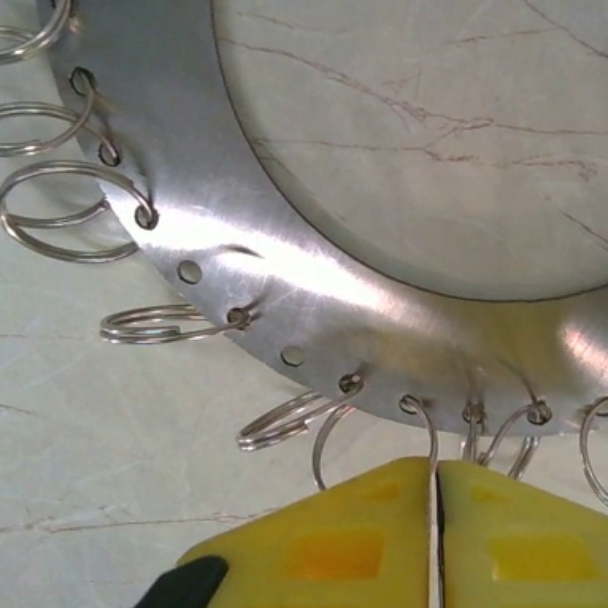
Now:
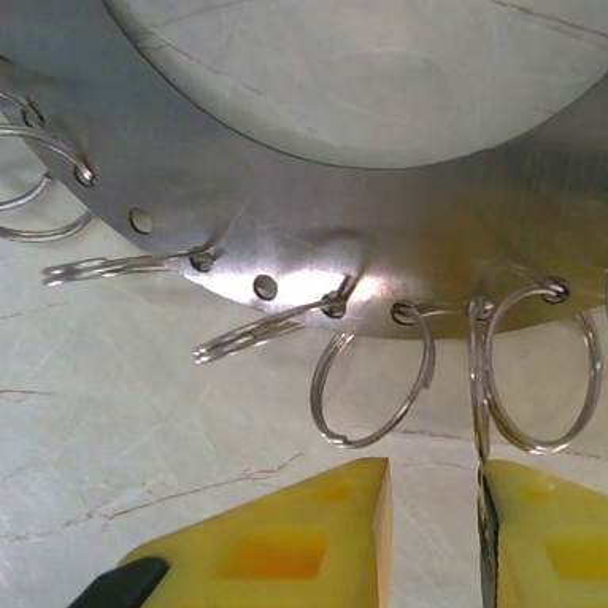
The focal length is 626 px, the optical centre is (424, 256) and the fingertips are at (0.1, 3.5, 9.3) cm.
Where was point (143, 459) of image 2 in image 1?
[111, 487]
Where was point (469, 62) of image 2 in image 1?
[530, 249]
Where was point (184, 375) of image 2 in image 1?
[185, 425]
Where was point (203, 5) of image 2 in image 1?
[320, 139]
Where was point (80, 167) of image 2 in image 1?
[143, 211]
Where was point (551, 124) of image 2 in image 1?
[578, 299]
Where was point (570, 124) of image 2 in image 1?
[592, 304]
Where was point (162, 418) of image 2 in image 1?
[147, 456]
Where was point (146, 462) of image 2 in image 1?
[113, 490]
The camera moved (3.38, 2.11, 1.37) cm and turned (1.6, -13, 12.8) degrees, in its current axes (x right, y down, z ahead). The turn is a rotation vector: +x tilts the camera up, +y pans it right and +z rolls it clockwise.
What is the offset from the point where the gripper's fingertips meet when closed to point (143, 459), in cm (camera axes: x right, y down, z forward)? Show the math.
In image 1: (111, 487)
Lens distortion: small
Without the rotation = (111, 487) rotated by (-1.6, 13, -12.8) degrees = (325, 534)
Parallax in x = 325 - 143 = 182 px
Pixels from centre = 325 - 424 = -99 px
Depth = (focal length × move right - pixels from centre × move ahead) / parallax = (626 × 3.38 - (-99) × 1.37) / 182 = (2115.88 - (-135.63)) / 182 = 2251.51 / 182 = 12.4 cm
Right of the camera = (x - centre x) × depth / focal length = (143 - 424) × 12.4 / 626 = -5.6 cm
Down from the camera = (y - centre y) × depth / focal length = (459 - 256) × 12.4 / 626 = 4.0 cm
Offset = (right, down, depth) - fingertips = (-5.6, 4.0, 12.4) - (0.1, 3.5, 9.3) = (-5.7, 0.5, 3.1) cm
Between the fingers? no
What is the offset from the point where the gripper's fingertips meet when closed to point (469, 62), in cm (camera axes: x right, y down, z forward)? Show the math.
In image 1: (530, 249)
Lens distortion: small
Without the rotation = (530, 249) rotated by (-1.6, 13, -12.8) degrees = (681, 225)
Parallax in x = 681 - 469 = 212 px
Pixels from centre = 681 - 424 = 257 px
Depth = (focal length × move right - pixels from centre × move ahead) / parallax = (626 × 3.38 - 257 × 1.37) / 212 = (2115.88 - 352.09) / 212 = 1763.79 / 212 = 8.3 cm
Right of the camera = (x - centre x) × depth / focal length = (469 - 424) × 8.3 / 626 = 0.6 cm
Down from the camera = (y - centre y) × depth / focal length = (62 - 256) × 8.3 / 626 = -2.6 cm
Offset = (right, down, depth) - fingertips = (0.6, -2.6, 8.3) - (0.1, 3.5, 9.3) = (0.5, -6.1, -1.0) cm
Between the fingers? no
